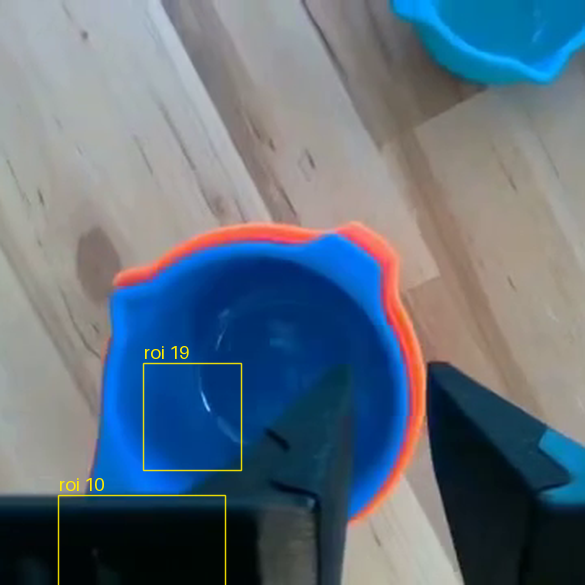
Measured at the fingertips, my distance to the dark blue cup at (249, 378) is 7.5cm.
